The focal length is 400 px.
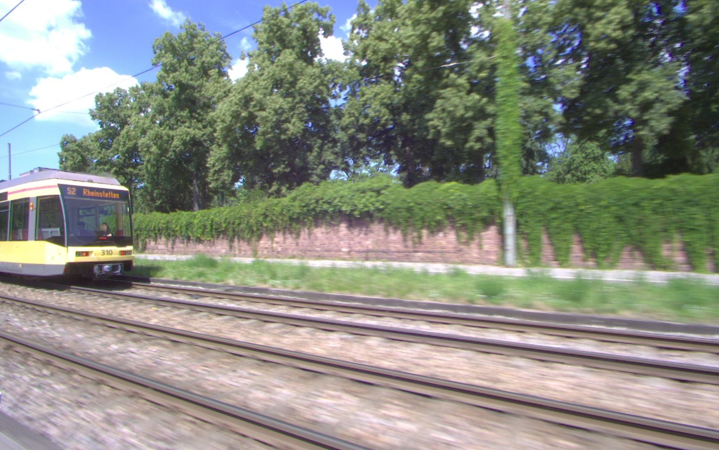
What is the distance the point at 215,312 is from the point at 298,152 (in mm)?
16600

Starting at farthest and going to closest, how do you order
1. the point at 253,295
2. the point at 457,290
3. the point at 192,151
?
the point at 192,151
the point at 253,295
the point at 457,290

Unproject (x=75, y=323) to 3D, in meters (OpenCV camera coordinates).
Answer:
(-5.20, 1.74, 7.21)

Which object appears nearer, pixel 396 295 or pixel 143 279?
pixel 396 295

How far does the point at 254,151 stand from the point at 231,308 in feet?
58.8

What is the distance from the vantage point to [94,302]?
9.28 m

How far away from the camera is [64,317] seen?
770cm

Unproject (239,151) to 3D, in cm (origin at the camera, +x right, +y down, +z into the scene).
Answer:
(-775, -450, 2567)

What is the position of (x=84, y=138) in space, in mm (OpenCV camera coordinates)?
(-24413, -7331, 35260)

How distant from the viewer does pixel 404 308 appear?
813cm

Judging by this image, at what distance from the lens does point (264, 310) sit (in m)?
8.42

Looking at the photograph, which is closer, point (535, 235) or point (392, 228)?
point (535, 235)

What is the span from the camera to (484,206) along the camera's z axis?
47.9 feet

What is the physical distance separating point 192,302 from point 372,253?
10.3m

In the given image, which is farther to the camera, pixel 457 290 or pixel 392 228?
pixel 392 228

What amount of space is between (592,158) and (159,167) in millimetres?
45683

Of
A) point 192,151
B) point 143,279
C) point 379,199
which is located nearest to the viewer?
point 143,279

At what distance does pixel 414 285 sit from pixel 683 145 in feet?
64.7

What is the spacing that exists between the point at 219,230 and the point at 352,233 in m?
9.59

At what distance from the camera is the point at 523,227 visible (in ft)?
45.7

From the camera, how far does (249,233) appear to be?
2217cm

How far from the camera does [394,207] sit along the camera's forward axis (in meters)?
16.7

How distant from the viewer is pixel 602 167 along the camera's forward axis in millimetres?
46764
